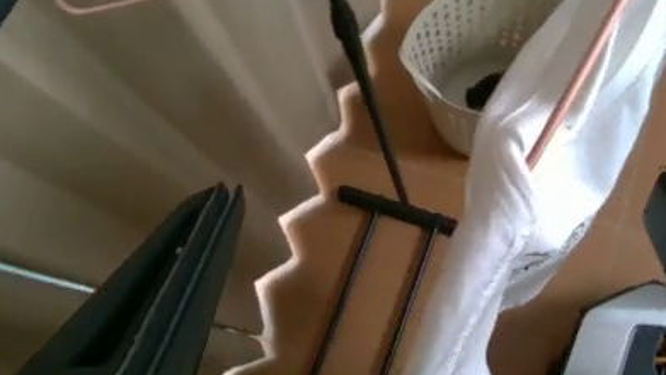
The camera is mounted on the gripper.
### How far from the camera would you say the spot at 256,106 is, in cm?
107.2 cm

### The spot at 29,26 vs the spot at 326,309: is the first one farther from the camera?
Nope

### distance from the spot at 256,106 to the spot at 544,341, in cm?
85.4 cm

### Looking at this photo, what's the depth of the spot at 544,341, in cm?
126.5 cm

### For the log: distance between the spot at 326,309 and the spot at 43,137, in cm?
88.7 cm

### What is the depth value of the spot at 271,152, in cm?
118.7 cm

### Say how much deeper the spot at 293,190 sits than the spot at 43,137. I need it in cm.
64.7 cm

